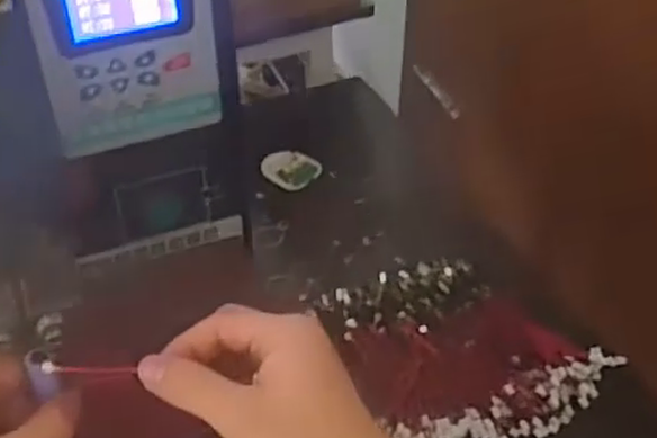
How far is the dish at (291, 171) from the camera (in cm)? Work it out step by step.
Edge pixels: (260, 171), (322, 171)
Actual size: about 6.4 cm
Size in pixels = 322 - 260 = 62 px
Focal length: about 800 px
Distance = focal length * actual size / size in pixels = 800 * 6.4 / 62 = 82.6 cm
